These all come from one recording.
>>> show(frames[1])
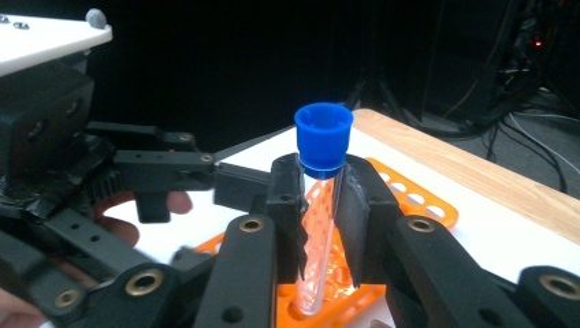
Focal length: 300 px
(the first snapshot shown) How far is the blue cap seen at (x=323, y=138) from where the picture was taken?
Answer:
about 7.3 centimeters
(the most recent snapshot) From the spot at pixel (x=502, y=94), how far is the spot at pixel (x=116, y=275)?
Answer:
about 187.2 centimeters
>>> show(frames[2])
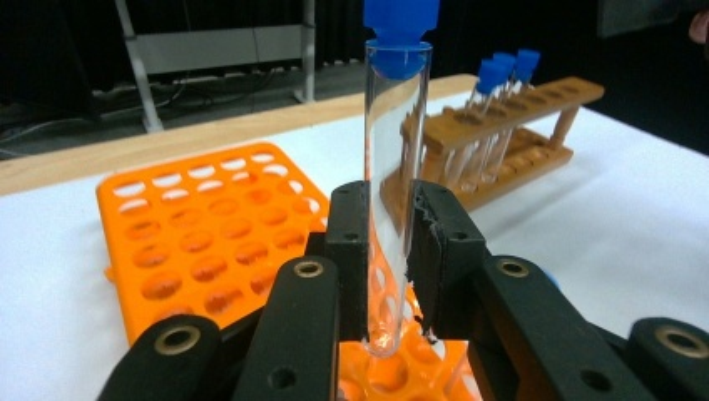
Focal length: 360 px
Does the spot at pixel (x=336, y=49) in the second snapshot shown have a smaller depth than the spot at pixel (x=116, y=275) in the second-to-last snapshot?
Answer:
no
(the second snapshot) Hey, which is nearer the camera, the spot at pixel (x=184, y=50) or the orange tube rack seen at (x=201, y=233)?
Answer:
the orange tube rack seen at (x=201, y=233)
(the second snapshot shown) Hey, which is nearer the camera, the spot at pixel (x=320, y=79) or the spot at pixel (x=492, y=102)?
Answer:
the spot at pixel (x=492, y=102)
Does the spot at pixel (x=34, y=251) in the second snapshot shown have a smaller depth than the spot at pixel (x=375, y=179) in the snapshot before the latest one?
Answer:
no
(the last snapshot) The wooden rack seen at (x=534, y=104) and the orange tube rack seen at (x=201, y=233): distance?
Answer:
about 27.7 centimeters
